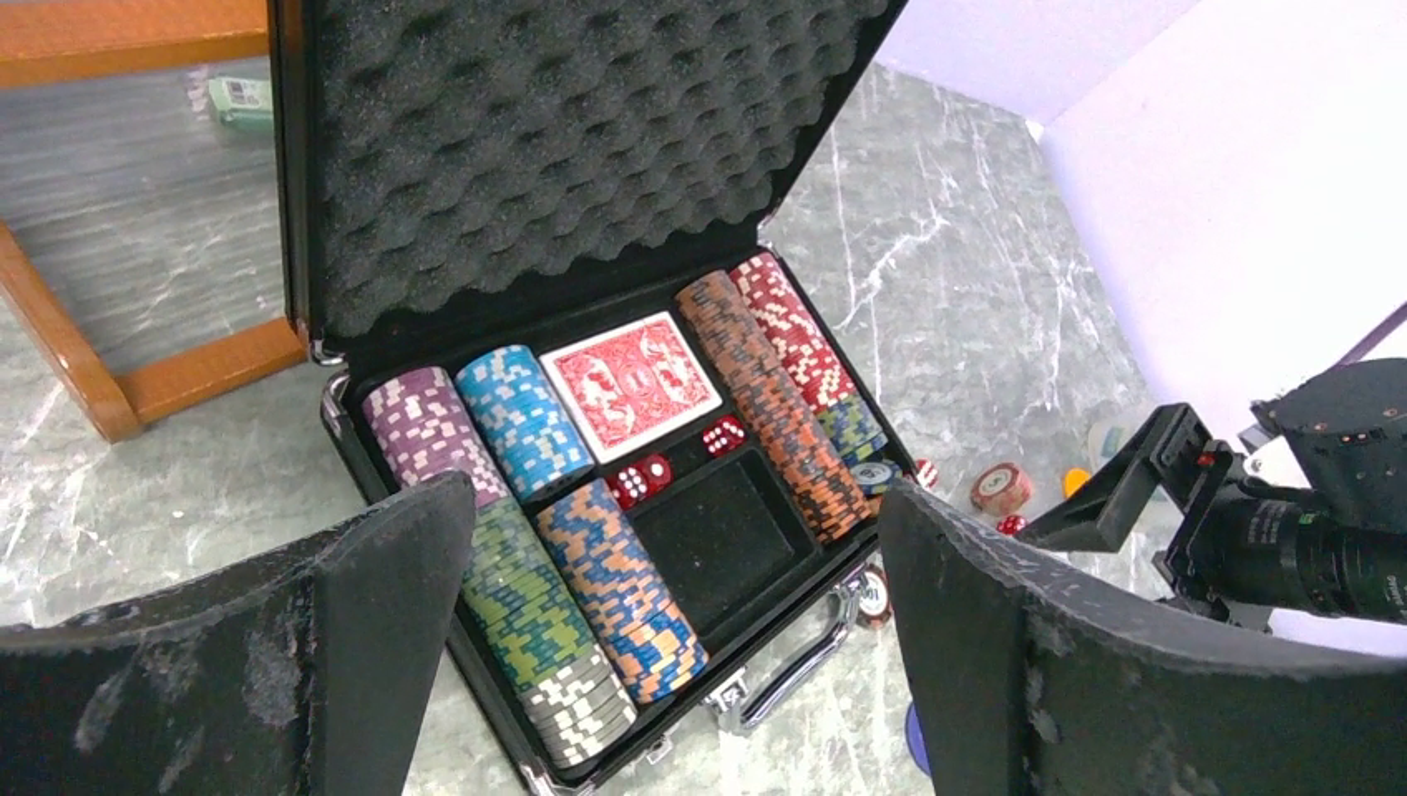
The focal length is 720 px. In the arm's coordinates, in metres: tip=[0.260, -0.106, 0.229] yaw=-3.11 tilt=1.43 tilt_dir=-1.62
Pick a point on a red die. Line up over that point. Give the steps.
Red die: pixel (725, 435)
Going straight down, the gripper lands at: (440, 654)
Offset right in the image ~ 0.129 m
Offset up in the image ~ 0.128 m
Image right, in the arm's axes = (cos(yaw), sin(yaw)) = (cos(-3.11), sin(-3.11)) = (-1.000, -0.032)
Image up, in the arm's axes = (-sin(yaw), cos(yaw)) = (0.032, -1.000)
Move = offset right * image right + offset up * image up = 0.129 * (-1.000, -0.032) + 0.128 * (0.032, -1.000) = (-0.125, -0.132) m
Goal = tip + move = (0.260, -0.106) + (-0.125, -0.132) = (0.135, -0.238) m
Distance to move = sqrt((-0.125)**2 + (-0.132)**2) = 0.182 m
Lined up before moving (within 0.02 m)? 0.182 >= 0.02, so no
